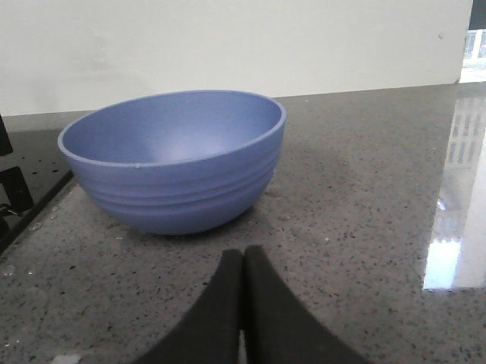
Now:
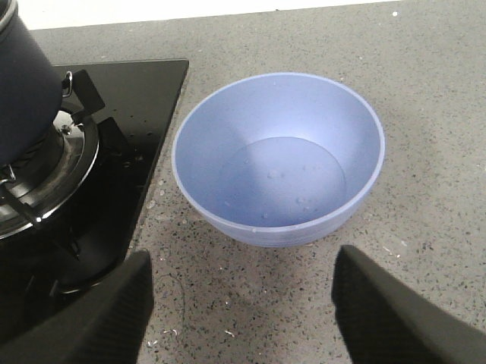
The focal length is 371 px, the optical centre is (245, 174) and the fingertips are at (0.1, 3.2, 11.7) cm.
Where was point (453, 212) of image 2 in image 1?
[372, 209]
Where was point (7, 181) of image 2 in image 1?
out of view
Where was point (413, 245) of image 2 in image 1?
[333, 235]
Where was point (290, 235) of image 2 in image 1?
[181, 175]
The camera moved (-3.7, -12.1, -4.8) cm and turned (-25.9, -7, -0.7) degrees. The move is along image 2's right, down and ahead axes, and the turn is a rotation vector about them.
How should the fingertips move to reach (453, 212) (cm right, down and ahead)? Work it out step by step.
Same point in image 1: (372, 209)
Lens distortion: small
Corrected for the turn = (372, 209) rotated by (25.9, 7, 0.7) degrees = (437, 34)
Shift in y = 34 - 212 = -178 px
Pixels from centre = 34 - 174 = -140 px
Depth = (focal length * move down - pixels from centre * move ahead) / shift = (371 * (-12.1) - (-140) * (-4.8)) / (-178) = (-4489.1 - 672) / (-178) = -5161.1 / (-178) = 29.0 cm
Right of the camera ~ 16.1 cm
Down from the camera ~ 3.0 cm
From the fingertips = (right, down, depth) - fingertips = (16.1, 3.0, 29.0) - (0.1, 3.2, 11.7) = (16.0, -0.2, 17.3) cm
Between the fingers? no
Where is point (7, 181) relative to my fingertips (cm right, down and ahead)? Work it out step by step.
Same point in image 1: out of view, so can't triangulate
Estimated depth ~ 29.6 cm
Right of the camera ~ -18.8 cm
Down from the camera ~ 0.6 cm
From the fingertips = (right, down, depth) - fingertips = (-18.8, 0.6, 29.6) - (0.1, 3.2, 11.7) = (-18.9, -2.6, 17.9) cm
Between the fingers? no
